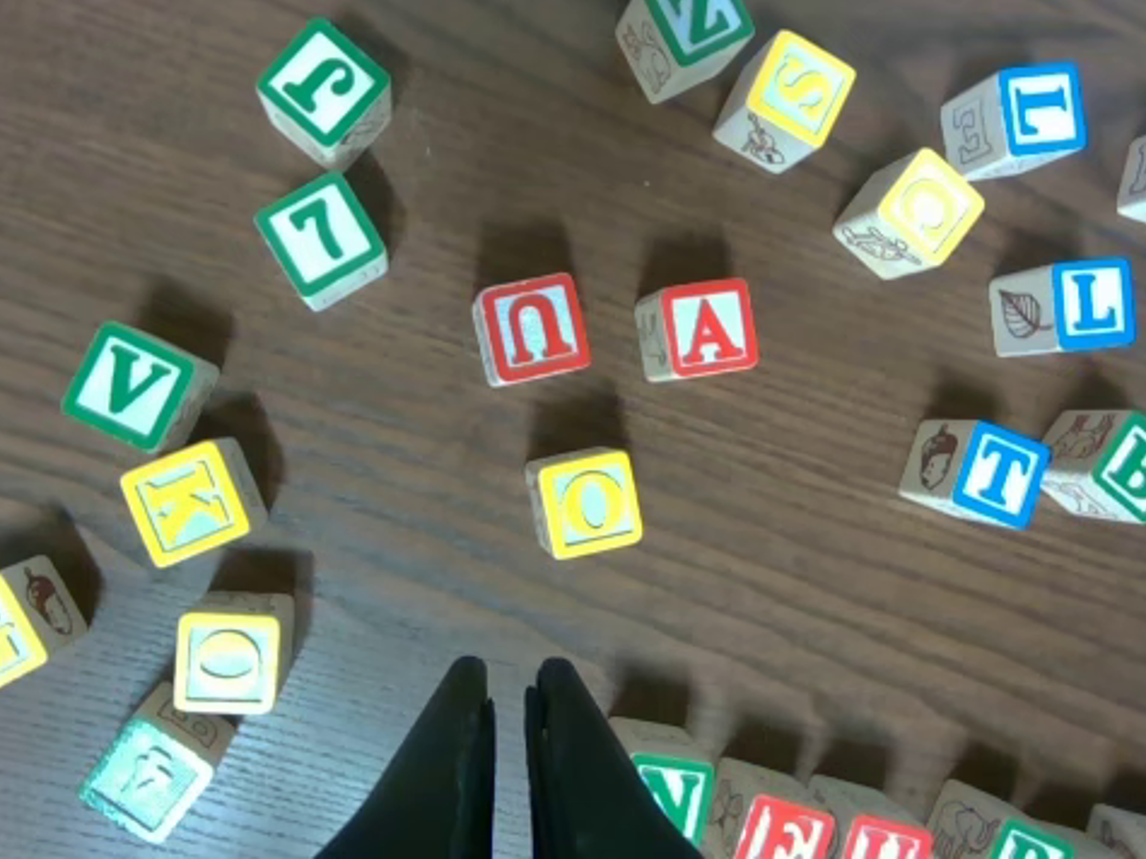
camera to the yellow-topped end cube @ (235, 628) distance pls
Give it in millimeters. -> 234 millimeters
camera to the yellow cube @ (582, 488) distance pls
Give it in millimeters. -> 246 millimeters
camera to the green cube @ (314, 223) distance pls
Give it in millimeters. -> 236 millimeters
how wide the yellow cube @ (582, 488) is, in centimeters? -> 3.3 centimeters
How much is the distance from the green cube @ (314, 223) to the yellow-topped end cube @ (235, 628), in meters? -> 0.124 meters
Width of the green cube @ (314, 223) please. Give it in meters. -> 0.030 meters
